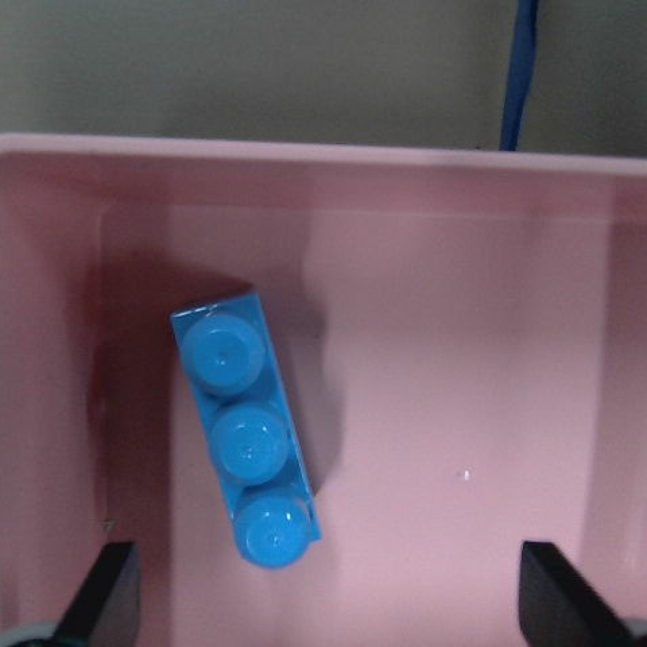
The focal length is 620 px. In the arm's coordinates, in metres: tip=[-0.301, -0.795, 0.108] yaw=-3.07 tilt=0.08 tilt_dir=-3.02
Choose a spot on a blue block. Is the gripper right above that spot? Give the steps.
Blue block: pixel (223, 336)
Going straight down, the gripper lands at: (307, 468)
Gap right in the image ≈ -0.027 m
Gap up in the image ≈ 0.051 m
Image right, in the arm's axes = (cos(yaw), sin(yaw)) = (cos(-3.07), sin(-3.07)) = (-0.997, -0.072)
Image up, in the arm's axes = (-sin(yaw), cos(yaw)) = (0.072, -0.997)
Move = gap right × image right + gap up × image up = -0.027 × (-0.997, -0.072) + 0.051 × (0.072, -0.997) = (0.031, -0.049) m
Goal = tip + move = (-0.301, -0.795) + (0.031, -0.049) = (-0.270, -0.844) m
Distance to move = √(0.031² + (-0.049)²) = 0.058 m
Lined up (within 0.02 m)? 0.058 ≥ 0.02, so no
